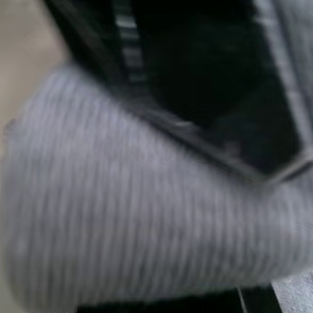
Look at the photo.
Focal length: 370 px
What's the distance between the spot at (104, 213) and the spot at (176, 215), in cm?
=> roughly 1 cm
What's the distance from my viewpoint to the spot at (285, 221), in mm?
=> roughly 57 mm
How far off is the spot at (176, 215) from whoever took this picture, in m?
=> roughly 0.05 m
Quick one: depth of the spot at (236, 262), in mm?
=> roughly 58 mm
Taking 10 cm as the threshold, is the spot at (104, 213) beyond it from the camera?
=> no
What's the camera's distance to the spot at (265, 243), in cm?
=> roughly 6 cm
